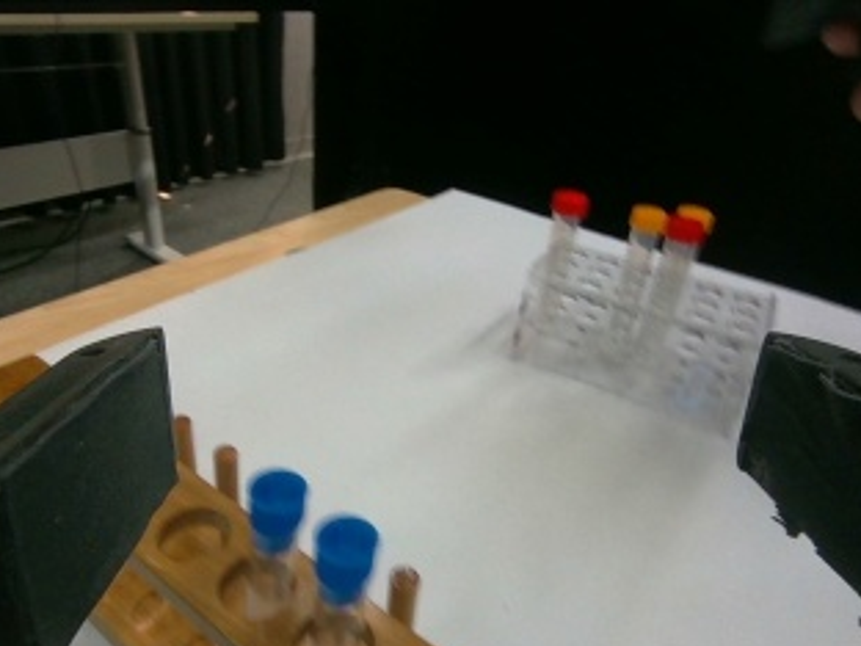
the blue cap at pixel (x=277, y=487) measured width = 0.014 metres
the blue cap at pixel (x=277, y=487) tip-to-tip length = 0.021 metres
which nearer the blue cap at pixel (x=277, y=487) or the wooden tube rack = the blue cap
